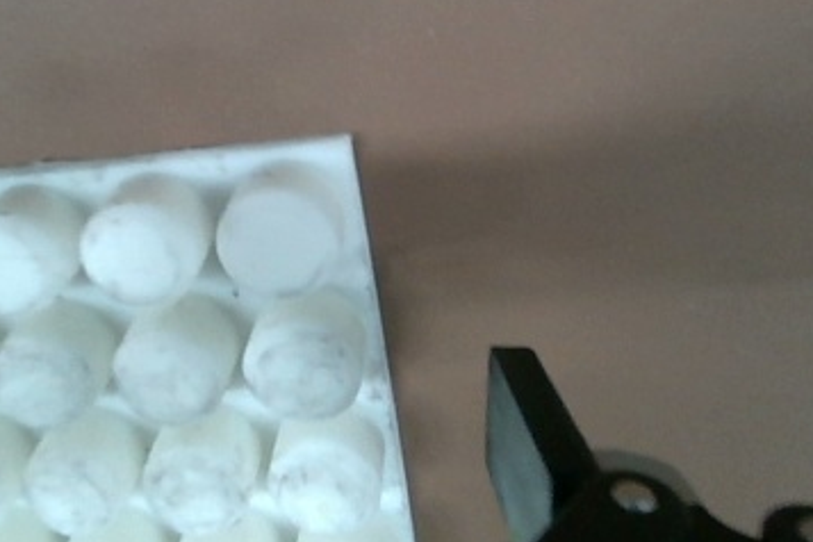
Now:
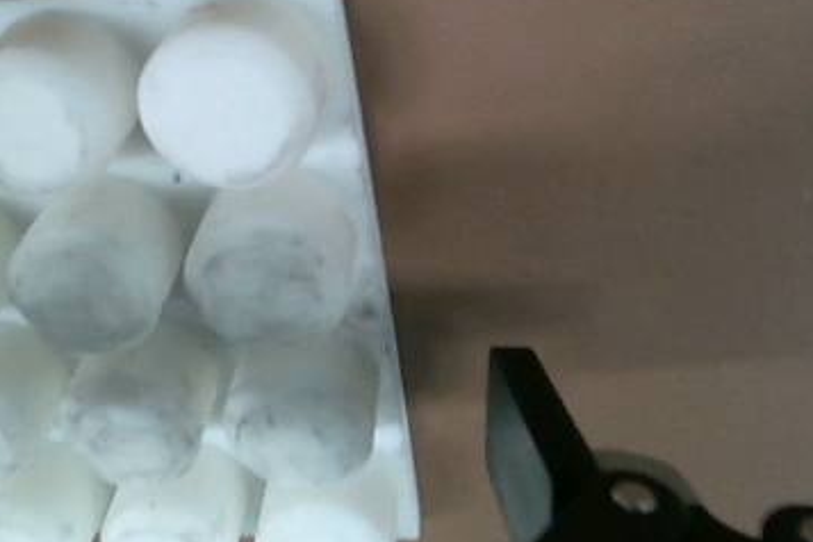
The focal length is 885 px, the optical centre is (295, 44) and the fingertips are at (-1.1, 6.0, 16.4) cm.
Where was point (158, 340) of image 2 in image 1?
[220, 417]
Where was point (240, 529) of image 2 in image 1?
out of view
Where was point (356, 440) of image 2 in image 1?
[369, 494]
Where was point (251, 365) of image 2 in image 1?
[290, 434]
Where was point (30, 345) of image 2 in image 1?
[119, 423]
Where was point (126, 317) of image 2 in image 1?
[200, 397]
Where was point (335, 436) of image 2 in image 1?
[353, 489]
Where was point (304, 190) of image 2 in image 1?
[329, 302]
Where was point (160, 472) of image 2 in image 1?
[219, 522]
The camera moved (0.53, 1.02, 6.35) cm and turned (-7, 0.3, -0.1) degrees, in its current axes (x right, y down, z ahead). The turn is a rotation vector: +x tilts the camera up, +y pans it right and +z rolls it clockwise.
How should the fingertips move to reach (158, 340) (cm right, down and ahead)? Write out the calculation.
Same point in image 1: (220, 417)
Lens distortion: small
With the camera's turn undone = (220, 417) rotated by (7, -0.3, 0.1) degrees = (218, 295)
Disparity in x = 218 − 158 = 60 px
Pixels from centre = 218 − 295 = -77 px
Depth = (focal length × move right − pixels from centre × move ahead) ÷ disparity = (885 × 0.53 − (-77) × 6.35) ÷ 60 = (469.05 − (-488.95)) ÷ 60 = 958 ÷ 60 = 16.0 cm
Right of the camera = (x − centre x) × depth ÷ focal length = (158 − 295) × 16.0 ÷ 885 = -2.5 cm
Down from the camera = (y − centre y) × depth ÷ focal length = (340 − 44) × 16.0 ÷ 885 = 5.4 cm
Offset = (right, down, depth) − fingertips = (-2.5, 5.4, 16.0) − (-1.1, 6.0, 16.4) = (-1.4, -0.6, -0.4) cm
Would closing now pinch that exact spot? yes
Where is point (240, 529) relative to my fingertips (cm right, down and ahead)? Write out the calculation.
Same point in image 1: out of view, so can't triangulate
Depth ≈ 18.7 cm
Right of the camera ≈ -1.2 cm
Down from the camera ≈ 10.4 cm
Offset = (right, down, depth) − fingertips = (-1.2, 10.4, 18.7) − (-1.1, 6.0, 16.4) = (-0.1, 4.4, 2.3) cm
Would closing now pinch that exact spot? no
